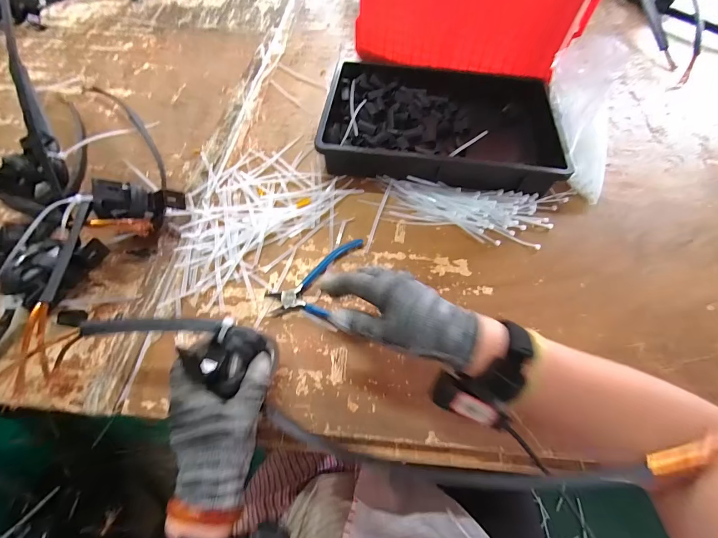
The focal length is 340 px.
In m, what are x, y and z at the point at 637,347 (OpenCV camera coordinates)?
(0.333, 0.094, 0.416)

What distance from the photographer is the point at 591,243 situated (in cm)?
50.0

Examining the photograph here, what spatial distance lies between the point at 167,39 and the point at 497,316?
869 mm

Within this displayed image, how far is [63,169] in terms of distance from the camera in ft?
1.559

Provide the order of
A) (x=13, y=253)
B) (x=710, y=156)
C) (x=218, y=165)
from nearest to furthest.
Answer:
(x=13, y=253), (x=218, y=165), (x=710, y=156)

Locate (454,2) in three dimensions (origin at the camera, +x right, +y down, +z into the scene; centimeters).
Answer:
(16.3, -45.6, 58.0)

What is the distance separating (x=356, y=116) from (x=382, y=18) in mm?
243

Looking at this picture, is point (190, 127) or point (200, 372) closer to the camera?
point (200, 372)

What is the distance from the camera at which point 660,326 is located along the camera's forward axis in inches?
16.84

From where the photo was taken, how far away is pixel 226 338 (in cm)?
32.3

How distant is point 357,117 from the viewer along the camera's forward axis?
0.558 metres

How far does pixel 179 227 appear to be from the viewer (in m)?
0.471

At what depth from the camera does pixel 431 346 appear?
0.969 ft

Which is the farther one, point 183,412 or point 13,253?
point 13,253

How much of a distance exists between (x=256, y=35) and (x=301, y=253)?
1.958ft

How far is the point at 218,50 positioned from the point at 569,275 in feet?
2.598

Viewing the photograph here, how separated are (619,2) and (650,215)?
2.490ft

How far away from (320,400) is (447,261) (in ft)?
0.797

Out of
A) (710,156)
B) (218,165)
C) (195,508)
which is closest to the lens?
(195,508)

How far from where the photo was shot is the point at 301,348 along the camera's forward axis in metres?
0.402

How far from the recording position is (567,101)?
0.531 m

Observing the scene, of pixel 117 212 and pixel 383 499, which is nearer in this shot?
pixel 117 212

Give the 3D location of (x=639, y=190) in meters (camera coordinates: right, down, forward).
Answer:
(0.447, -0.125, 0.550)
